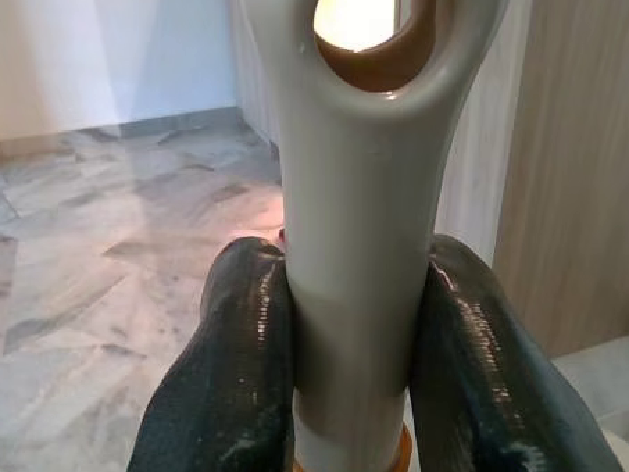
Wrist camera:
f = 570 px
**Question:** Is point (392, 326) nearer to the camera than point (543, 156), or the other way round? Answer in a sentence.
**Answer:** Between point (392, 326) and point (543, 156), the nearer to the camera turns out to be point (392, 326).

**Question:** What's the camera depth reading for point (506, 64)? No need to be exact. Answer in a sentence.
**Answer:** Point (506, 64) appears at a camera distance of 0.87 m.

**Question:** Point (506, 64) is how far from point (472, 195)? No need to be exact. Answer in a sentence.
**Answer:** The real-world distance between point (472, 195) and point (506, 64) is approximately 0.24 m.

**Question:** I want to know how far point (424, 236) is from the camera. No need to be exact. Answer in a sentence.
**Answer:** From where the picture was taken, point (424, 236) is about 0.08 m away.

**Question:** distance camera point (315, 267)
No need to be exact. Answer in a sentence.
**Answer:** The distance between the lens and point (315, 267) is 0.08 m.

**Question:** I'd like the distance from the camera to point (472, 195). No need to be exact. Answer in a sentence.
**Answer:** As far as I can tell, point (472, 195) is 1.02 m from the camera.

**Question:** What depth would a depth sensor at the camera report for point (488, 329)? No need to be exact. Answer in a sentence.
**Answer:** Along the camera's viewing axis, point (488, 329) is 0.07 m out.

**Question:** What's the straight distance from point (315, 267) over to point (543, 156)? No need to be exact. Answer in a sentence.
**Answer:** Point (315, 267) and point (543, 156) are 0.94 m apart.

